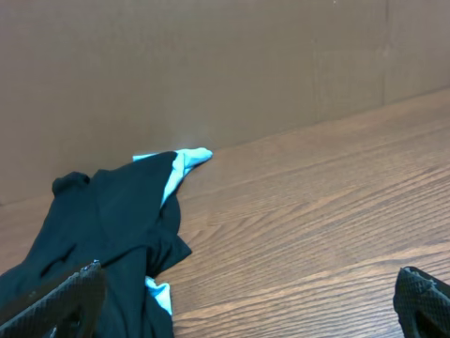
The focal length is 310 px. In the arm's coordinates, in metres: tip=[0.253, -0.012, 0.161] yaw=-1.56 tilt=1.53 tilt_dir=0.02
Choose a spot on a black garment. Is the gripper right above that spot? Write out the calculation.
Black garment: pixel (108, 225)
Where the gripper would land: below the picture
Offset right in the picture ≈ -0.231 m
Offset up in the picture ≈ 0.258 m
Picture right, in the arm's axes = (cos(yaw), sin(yaw)) = (cos(-1.56), sin(-1.56)) = (0.011, -1.000)
Picture up, in the arm's axes = (-sin(yaw), cos(yaw)) = (1.000, 0.011)
Move = offset right × picture right + offset up × picture up = -0.231 × (0.011, -1.000) + 0.258 × (1.000, 0.011) = (0.255, 0.234) m
New position = tip + move = (0.253, -0.012) + (0.255, 0.234) = (0.508, 0.222) m
Distance to move = √(0.255² + 0.234²) = 0.346 m
Lined up (within 0.02 m)? 0.346 ≥ 0.02, so no
